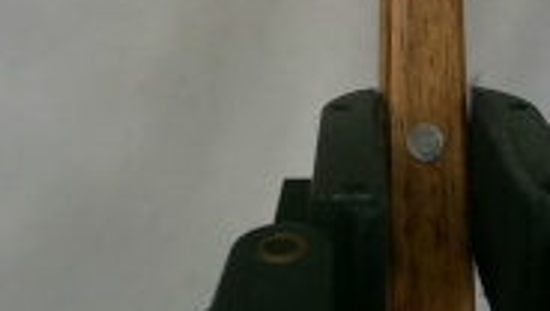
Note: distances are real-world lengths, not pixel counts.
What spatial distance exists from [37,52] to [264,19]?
5.9cm

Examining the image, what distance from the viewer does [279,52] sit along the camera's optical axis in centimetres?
17.8

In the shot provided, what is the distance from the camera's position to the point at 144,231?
174 millimetres

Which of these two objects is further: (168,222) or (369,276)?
(168,222)

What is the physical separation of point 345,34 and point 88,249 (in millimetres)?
87

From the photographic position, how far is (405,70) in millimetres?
84

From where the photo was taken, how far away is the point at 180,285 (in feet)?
0.567

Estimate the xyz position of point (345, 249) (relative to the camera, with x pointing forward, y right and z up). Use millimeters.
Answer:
(73, 8, -10)

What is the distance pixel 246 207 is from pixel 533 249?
0.365ft

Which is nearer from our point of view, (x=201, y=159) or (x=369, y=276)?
(x=369, y=276)

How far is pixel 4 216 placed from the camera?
0.175 metres

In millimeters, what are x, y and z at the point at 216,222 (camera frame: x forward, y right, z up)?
(174, -14, -17)

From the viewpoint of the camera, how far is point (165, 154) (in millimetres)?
176

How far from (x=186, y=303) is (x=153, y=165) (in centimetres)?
3.6

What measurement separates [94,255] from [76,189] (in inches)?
0.68

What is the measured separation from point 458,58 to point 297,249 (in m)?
0.034

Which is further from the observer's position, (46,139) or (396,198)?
(46,139)

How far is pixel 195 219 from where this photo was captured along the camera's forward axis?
0.572 feet

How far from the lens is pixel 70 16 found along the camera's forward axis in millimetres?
179

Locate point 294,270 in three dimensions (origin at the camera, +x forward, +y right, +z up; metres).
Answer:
(0.066, 0.002, -0.011)

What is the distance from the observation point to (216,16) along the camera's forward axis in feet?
0.586
